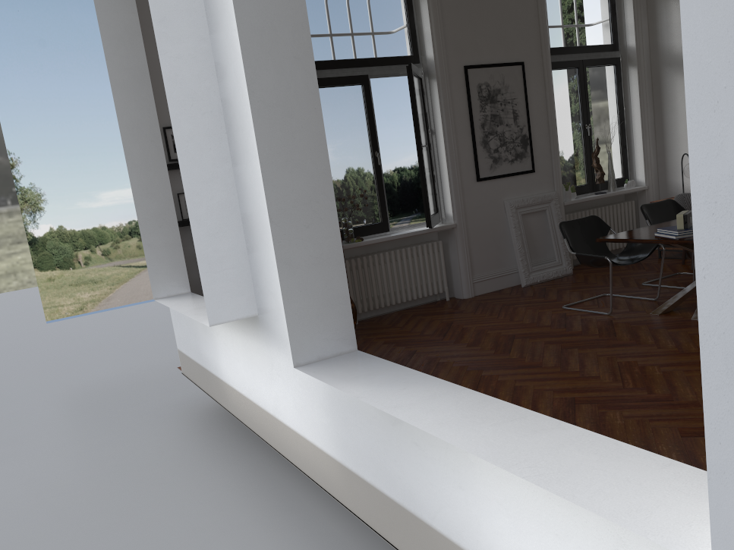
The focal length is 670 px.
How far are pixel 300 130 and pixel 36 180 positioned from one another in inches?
288

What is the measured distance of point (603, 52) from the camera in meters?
9.16

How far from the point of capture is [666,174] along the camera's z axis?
9.32m

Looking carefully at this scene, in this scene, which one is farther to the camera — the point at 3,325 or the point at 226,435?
the point at 3,325

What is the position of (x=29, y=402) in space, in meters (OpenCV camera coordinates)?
(-3.87, 1.46, 7.67)

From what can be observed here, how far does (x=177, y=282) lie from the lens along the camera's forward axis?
212 inches

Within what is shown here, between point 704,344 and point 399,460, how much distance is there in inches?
72.1

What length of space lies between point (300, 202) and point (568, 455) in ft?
4.97

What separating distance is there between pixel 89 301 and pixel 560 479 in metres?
8.72

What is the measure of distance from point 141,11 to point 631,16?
20.9 ft

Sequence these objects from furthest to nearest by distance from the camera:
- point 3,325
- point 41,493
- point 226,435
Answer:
point 3,325
point 226,435
point 41,493

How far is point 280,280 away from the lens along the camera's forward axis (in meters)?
2.69

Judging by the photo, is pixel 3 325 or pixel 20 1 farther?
pixel 3 325

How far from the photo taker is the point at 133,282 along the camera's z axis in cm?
940

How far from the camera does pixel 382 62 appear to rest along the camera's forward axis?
7.56 m

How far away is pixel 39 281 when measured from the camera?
8823mm

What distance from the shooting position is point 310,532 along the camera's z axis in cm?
391

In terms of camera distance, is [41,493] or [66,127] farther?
[66,127]

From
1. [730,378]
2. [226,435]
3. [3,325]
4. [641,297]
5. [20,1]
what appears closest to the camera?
[730,378]

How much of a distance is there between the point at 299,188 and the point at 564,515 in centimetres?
155

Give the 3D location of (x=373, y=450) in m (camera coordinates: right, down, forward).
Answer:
(0.03, 0.77, 2.93)

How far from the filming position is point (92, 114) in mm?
9021

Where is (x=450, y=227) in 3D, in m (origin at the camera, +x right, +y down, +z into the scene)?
(0.96, -0.55, 7.79)
